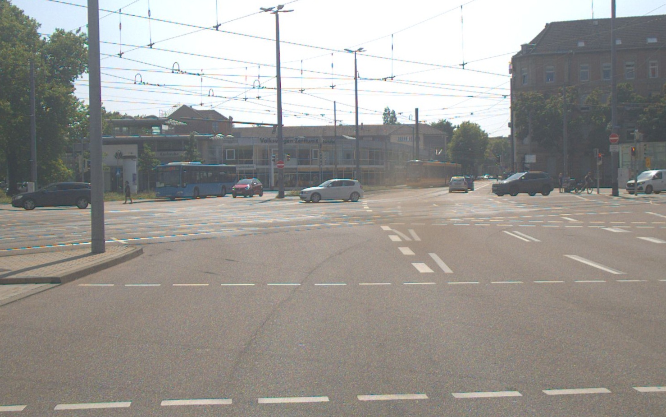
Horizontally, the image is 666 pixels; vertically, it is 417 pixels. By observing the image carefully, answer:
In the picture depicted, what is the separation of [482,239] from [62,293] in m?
11.5

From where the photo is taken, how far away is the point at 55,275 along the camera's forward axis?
10862 millimetres

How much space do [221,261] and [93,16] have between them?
5.15 meters

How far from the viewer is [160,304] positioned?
357 inches

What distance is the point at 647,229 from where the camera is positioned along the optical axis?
2167cm

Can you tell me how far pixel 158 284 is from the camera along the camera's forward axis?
35.9 feet

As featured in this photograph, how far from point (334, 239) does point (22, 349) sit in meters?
12.1

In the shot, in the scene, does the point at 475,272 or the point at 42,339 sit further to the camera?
the point at 475,272

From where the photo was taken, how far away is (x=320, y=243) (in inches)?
680

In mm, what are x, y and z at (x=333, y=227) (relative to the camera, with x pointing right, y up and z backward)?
(21, -549, -22161)

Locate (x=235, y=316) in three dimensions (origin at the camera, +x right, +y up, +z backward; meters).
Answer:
(-1.12, -1.17, -8.35)

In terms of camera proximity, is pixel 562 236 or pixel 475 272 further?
pixel 562 236

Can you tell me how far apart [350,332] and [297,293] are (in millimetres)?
2778

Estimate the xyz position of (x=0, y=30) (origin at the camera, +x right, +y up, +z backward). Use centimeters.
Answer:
(-3215, 1632, -6959)

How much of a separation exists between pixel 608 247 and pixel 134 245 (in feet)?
36.2

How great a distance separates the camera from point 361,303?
369 inches

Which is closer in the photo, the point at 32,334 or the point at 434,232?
the point at 32,334

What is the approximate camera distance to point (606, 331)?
24.7 feet

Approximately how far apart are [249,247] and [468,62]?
1573 centimetres

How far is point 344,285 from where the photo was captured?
10920 mm

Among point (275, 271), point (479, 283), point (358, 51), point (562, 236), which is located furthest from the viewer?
point (358, 51)

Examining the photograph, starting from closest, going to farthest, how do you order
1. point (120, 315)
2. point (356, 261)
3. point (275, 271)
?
point (120, 315) → point (275, 271) → point (356, 261)

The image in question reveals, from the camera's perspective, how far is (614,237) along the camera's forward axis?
19.2 metres
